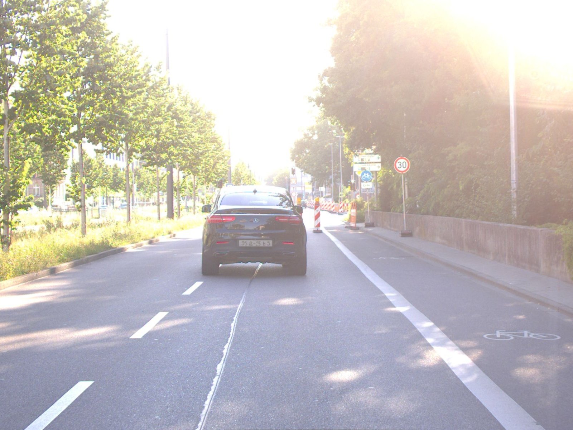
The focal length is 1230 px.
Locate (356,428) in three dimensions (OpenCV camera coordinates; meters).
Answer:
(0.46, 1.40, 8.09)

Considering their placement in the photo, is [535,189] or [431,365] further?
[535,189]

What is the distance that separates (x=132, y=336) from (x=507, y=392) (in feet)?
16.8

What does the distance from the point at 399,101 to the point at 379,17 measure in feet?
43.1

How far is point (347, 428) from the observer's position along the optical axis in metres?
8.08

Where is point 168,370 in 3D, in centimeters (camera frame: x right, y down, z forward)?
(-103, 135, 1070)

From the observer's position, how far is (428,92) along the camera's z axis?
43.5 meters

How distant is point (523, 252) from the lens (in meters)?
24.2

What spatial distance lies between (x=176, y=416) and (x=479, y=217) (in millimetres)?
24413

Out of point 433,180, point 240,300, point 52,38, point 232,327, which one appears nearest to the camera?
point 232,327

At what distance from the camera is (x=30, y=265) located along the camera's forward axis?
22613mm

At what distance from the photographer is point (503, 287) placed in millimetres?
20294

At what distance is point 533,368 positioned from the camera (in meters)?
10.7

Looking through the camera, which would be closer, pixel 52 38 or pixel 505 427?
pixel 505 427

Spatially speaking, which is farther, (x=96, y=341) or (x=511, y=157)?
(x=511, y=157)

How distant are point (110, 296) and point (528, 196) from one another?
12.0m

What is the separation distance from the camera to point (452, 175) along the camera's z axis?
1777 inches

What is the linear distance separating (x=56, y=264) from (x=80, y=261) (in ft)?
5.97

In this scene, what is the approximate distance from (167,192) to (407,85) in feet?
44.0

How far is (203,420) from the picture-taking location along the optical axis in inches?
330

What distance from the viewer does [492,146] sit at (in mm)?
34356

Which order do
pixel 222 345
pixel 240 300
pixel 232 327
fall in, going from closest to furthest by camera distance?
pixel 222 345, pixel 232 327, pixel 240 300

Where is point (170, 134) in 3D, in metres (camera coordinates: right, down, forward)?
(-4.37, -3.02, 46.37)
